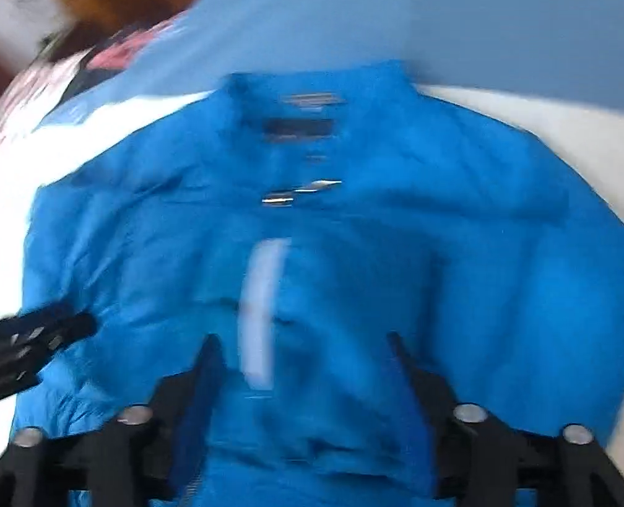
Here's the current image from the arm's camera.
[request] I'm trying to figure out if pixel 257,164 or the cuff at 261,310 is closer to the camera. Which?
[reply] the cuff at 261,310
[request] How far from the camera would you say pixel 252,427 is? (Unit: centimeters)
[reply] 21.2 cm
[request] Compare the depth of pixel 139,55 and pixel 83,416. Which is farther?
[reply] pixel 139,55
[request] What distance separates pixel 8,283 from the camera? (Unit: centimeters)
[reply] 37.7 cm
